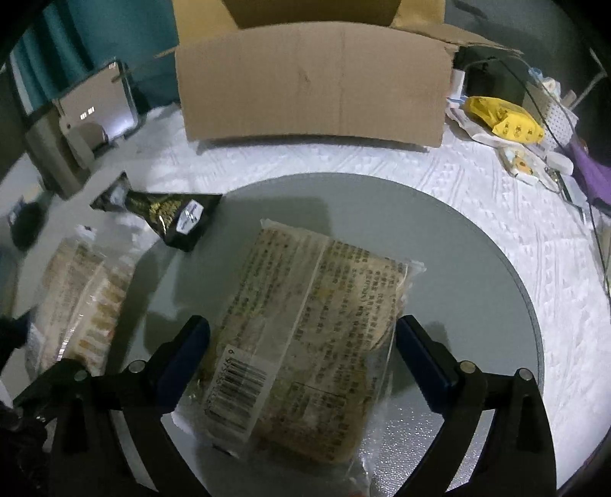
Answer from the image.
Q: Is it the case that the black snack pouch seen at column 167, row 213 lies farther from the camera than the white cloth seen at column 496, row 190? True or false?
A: False
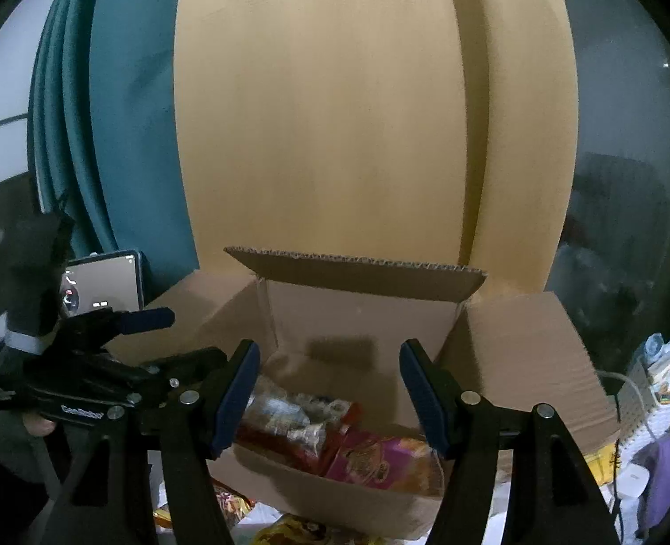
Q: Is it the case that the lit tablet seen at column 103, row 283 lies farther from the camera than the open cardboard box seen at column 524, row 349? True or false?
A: True
